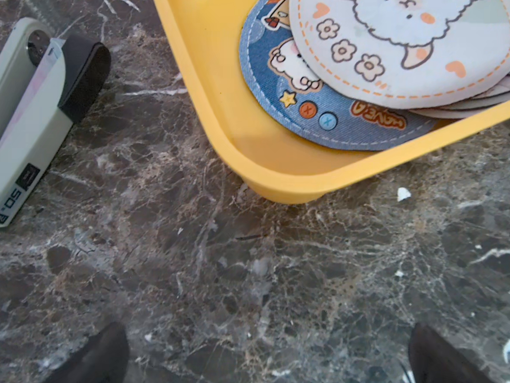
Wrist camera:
[request] I'm trying to aim at the sheep-face coaster at x=404, y=24 — tell me the sideways and up/down shift.
[reply] 10.4cm to the right, 8.0cm up.
[request] Along the approach direction, how far must the gripper still advance to reach the sheep-face coaster at x=404, y=24?
[reply] 18.6cm.
